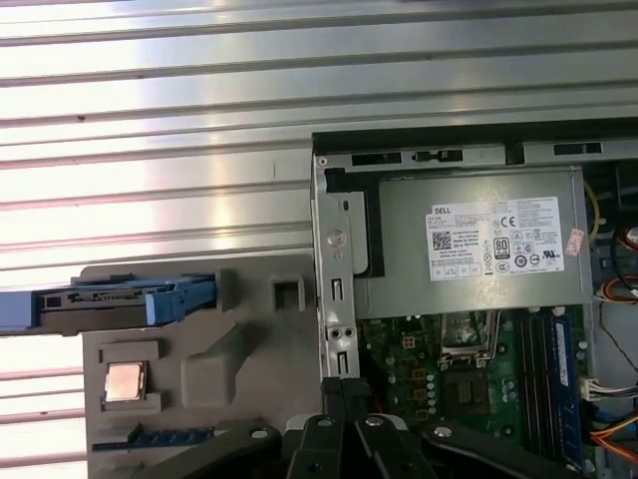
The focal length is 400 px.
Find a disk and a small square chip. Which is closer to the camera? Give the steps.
Disk: pixel (111, 297), depth ≈ 22.1 cm
Small square chip: pixel (125, 381), depth ≈ 35.3 cm
Comparison: 22.1 < 35.3
Closer to the camera: disk
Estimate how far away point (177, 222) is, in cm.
37.8
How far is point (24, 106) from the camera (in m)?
0.38
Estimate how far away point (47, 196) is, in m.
0.38
